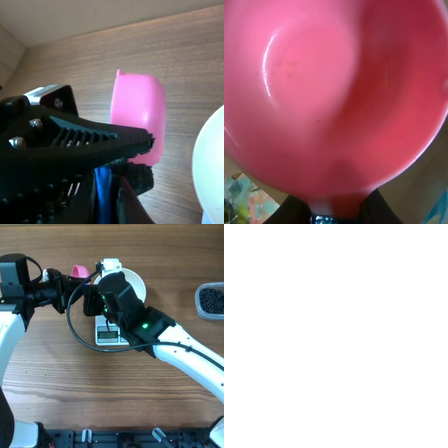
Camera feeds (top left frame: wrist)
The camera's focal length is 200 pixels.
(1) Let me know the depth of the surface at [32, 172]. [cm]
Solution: 8.6
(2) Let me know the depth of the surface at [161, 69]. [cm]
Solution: 40.5
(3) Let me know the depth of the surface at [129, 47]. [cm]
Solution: 48.2
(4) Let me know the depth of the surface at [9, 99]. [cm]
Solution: 12.5
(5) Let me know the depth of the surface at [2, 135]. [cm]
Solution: 9.3
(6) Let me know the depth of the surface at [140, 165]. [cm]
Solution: 11.7
